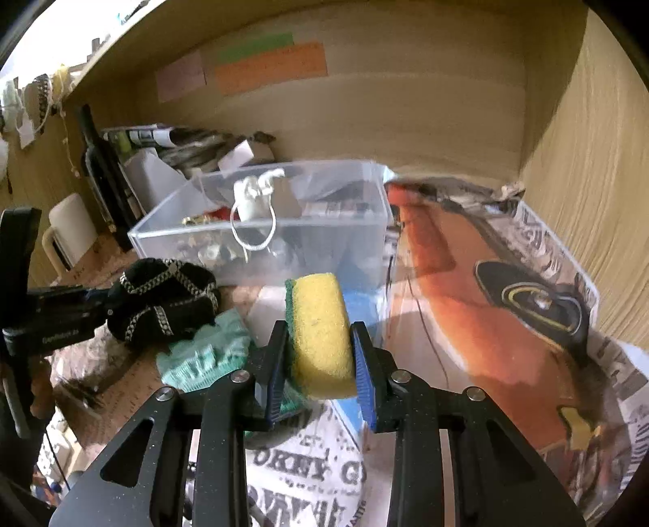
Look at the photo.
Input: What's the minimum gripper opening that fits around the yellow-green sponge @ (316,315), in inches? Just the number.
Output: 0.9
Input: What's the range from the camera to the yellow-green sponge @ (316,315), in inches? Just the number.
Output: 4.3
